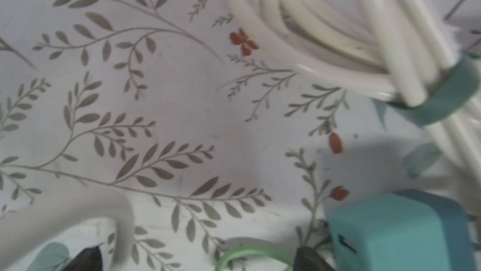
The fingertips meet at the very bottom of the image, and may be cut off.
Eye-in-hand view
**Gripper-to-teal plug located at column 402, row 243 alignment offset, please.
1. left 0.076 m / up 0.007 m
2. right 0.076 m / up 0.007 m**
2

